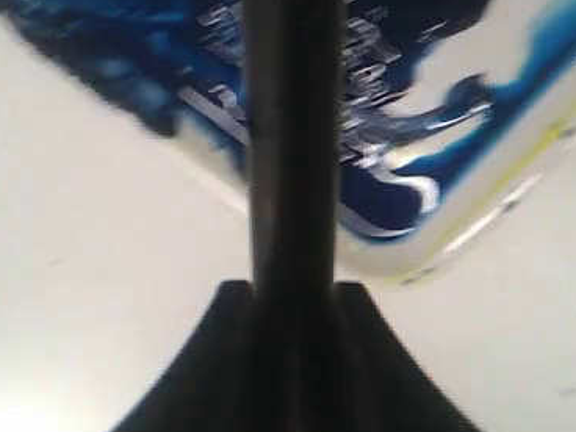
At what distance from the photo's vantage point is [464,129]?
0.264 meters

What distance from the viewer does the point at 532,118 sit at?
25.6 centimetres

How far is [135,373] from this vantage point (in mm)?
364

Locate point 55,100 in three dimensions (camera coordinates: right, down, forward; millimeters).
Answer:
(-94, -46, 307)

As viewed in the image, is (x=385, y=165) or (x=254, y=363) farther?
(x=385, y=165)

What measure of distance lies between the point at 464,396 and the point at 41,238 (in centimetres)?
19.0

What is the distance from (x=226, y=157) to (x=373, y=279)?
0.241 ft

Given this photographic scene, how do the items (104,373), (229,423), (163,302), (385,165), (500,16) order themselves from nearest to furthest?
(229,423) < (500,16) < (385,165) < (163,302) < (104,373)

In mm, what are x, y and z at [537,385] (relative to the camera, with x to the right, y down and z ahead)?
(95, 64, 304)

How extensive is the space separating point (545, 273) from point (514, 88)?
0.071 metres

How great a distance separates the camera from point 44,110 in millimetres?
311

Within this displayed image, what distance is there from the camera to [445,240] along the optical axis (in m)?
0.284

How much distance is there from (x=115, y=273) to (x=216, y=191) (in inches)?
2.66

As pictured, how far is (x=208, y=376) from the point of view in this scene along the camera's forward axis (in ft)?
0.296

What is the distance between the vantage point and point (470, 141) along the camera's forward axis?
0.266 metres

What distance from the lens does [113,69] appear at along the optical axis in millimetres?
287

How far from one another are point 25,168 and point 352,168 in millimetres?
143

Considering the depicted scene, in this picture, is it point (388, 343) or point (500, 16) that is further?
point (500, 16)

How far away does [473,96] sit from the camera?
258mm

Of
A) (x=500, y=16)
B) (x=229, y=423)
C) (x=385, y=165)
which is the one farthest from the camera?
(x=385, y=165)

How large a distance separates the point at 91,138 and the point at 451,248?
0.486ft

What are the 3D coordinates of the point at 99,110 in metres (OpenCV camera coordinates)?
(-0.075, -0.042, 0.304)

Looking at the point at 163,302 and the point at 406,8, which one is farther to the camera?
the point at 163,302
